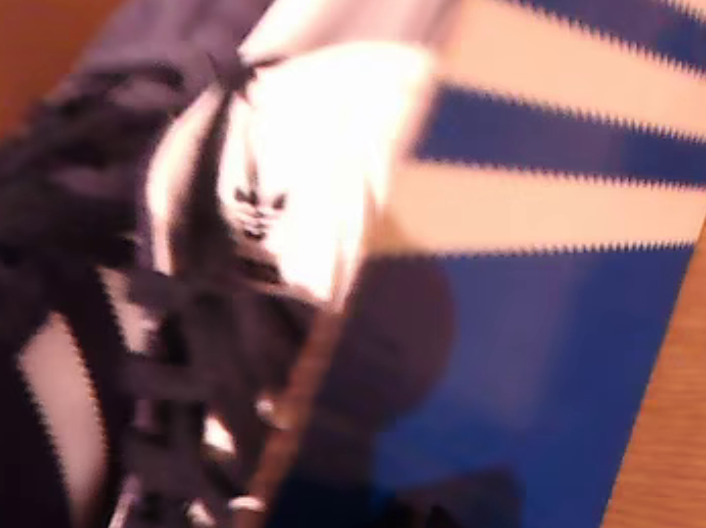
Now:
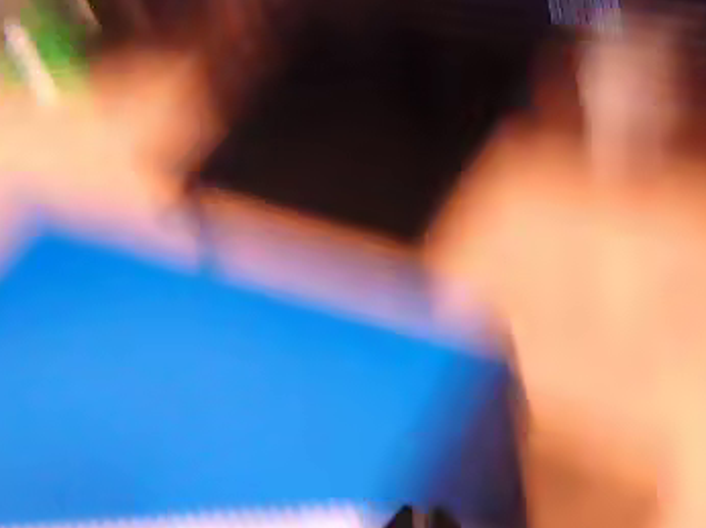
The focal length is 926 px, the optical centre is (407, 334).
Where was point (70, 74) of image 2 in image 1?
out of view
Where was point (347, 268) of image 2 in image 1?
out of view
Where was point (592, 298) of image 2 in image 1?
out of view
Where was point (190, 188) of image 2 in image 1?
out of view
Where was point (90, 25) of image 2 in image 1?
out of view
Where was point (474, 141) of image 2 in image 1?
out of view
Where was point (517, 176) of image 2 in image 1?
out of view
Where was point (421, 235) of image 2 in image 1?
out of view
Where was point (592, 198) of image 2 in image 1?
out of view
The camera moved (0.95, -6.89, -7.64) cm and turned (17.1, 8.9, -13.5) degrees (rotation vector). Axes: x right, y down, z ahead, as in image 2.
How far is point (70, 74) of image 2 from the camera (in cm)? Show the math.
Match in image 1: out of view, so can't triangulate
Estimated depth ≈ 60.9 cm
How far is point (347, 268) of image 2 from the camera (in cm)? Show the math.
Match in image 1: out of view, so can't triangulate
Estimated depth ≈ 44.7 cm
